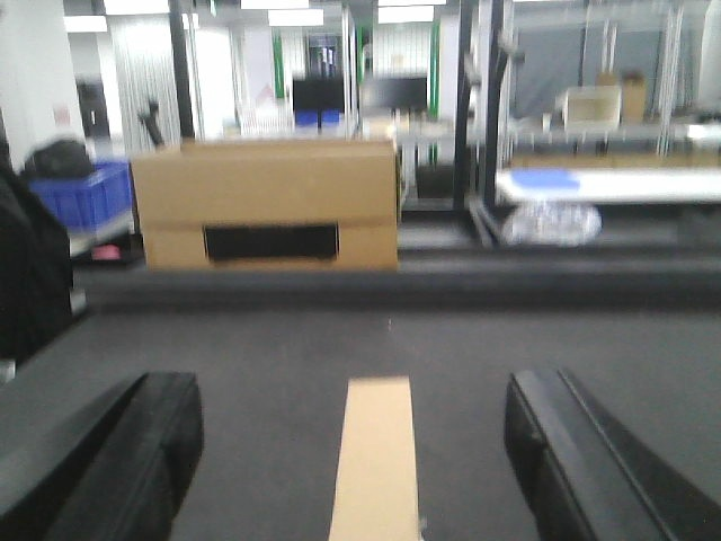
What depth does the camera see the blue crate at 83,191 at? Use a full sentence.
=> The blue crate at 83,191 has a depth from the camera of 1.64 metres.
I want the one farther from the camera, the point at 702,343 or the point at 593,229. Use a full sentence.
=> Looking at the point at 702,343 and the point at 593,229, the one further back is the point at 593,229.
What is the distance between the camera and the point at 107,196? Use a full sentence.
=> The distance between the lens and the point at 107,196 is 1.77 metres.
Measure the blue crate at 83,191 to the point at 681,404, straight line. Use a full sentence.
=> The Euclidean distance from the blue crate at 83,191 to the point at 681,404 measures 1.56 metres.
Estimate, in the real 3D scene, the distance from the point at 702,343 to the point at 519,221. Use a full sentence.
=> distance from the point at 702,343 to the point at 519,221 is roughly 0.95 metres
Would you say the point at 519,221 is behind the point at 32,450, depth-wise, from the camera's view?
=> Yep.
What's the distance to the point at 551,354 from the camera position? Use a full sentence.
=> The point at 551,354 appears at a camera distance of 0.85 metres.
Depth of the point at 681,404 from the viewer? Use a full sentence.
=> The distance between the camera and the point at 681,404 comes out to 0.71 metres.
